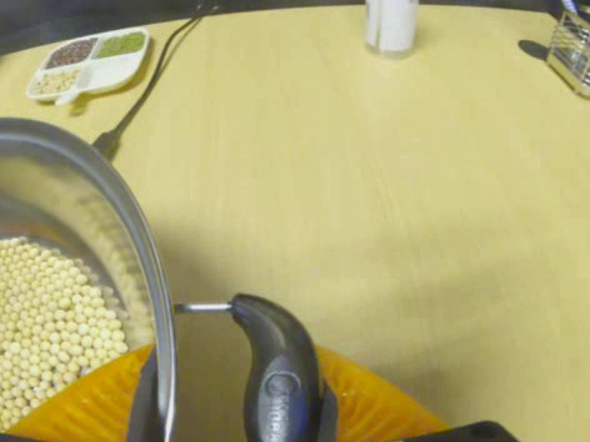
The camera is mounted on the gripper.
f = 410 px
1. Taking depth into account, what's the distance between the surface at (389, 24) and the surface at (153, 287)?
0.411 meters
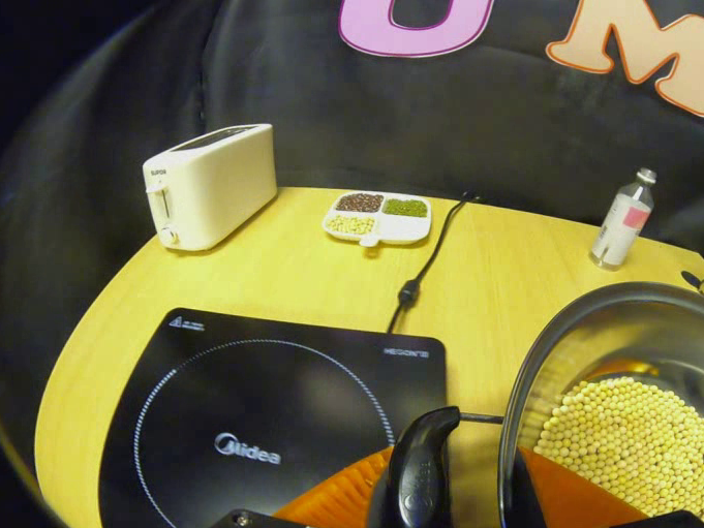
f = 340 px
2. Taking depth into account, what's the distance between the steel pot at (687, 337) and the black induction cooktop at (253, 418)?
0.316 meters
